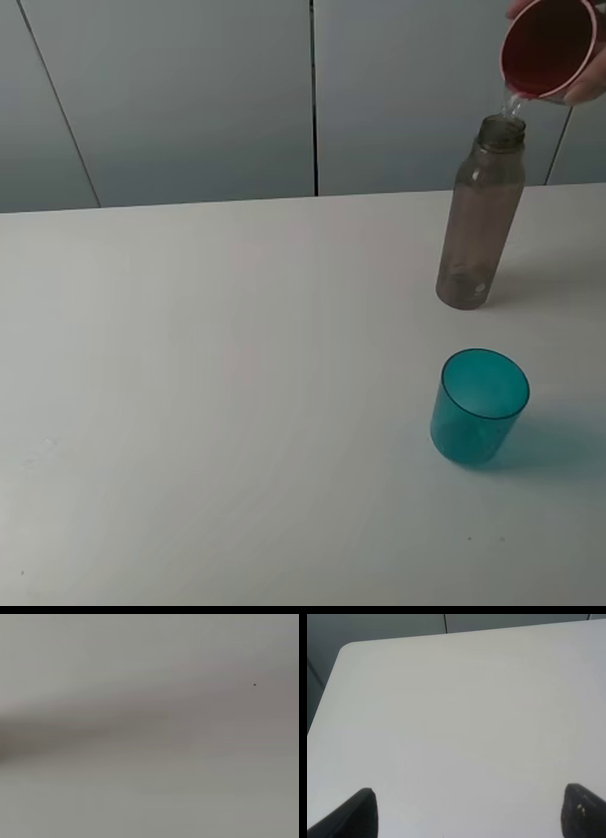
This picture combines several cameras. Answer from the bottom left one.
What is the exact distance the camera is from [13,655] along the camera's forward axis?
0.59m

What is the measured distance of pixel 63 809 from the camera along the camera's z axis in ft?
1.49

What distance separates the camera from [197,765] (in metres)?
0.50

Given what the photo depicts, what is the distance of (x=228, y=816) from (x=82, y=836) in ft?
0.38

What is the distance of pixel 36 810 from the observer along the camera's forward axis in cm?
45.3

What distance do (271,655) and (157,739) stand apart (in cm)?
17.1

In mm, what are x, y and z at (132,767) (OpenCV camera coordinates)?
(-14, 35, 493)

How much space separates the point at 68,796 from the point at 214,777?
0.12 m

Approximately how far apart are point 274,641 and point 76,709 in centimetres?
22.9

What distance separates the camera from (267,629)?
25.51 inches

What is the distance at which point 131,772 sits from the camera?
48.9 centimetres

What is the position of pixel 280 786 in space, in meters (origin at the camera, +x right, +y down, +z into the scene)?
(0.108, 0.050, 0.492)

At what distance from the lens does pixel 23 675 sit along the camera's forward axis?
0.57 m

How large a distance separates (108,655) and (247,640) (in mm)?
147

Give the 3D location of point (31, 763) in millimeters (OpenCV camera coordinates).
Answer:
(-98, 31, 487)

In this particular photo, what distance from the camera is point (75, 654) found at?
0.60 meters

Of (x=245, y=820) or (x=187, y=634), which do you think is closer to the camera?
(x=245, y=820)

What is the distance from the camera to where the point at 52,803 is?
0.46 m

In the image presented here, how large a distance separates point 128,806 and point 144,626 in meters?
0.24
